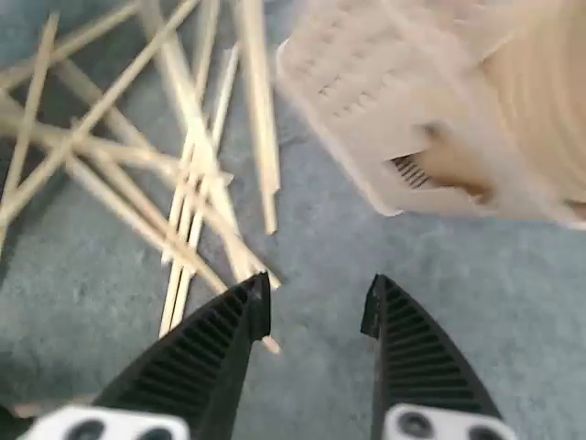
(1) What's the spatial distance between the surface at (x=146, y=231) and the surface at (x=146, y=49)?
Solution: Approximately 11.7 cm.
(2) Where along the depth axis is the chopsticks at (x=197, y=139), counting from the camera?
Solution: 27.1 cm.
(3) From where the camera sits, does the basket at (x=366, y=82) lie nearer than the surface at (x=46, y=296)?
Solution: yep
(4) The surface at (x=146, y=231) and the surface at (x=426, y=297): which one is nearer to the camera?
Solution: The closer one is the surface at (x=146, y=231).
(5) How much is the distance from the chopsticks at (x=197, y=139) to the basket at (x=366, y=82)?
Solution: I'd say 12.7 cm.
